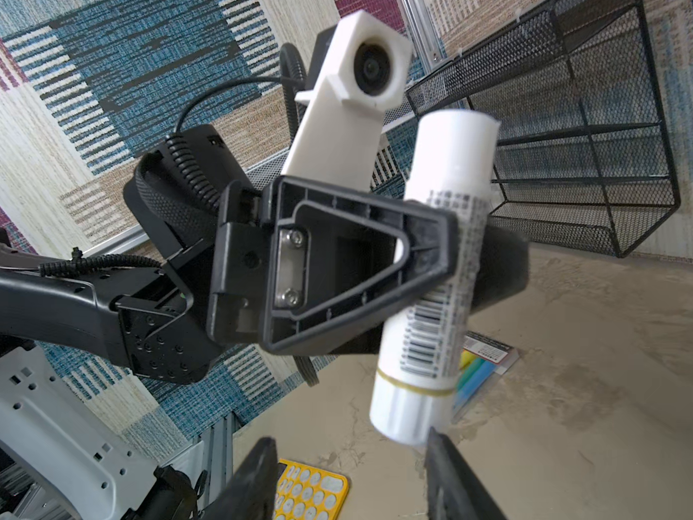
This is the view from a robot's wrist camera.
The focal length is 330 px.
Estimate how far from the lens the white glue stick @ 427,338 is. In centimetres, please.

about 9.3 centimetres

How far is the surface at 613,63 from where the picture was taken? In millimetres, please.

about 446 millimetres

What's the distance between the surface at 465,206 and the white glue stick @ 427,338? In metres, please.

about 0.036 metres

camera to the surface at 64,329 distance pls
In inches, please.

about 9.5 inches

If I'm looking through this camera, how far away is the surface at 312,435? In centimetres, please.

about 54.1 centimetres

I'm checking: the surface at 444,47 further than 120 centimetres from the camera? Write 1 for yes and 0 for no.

0

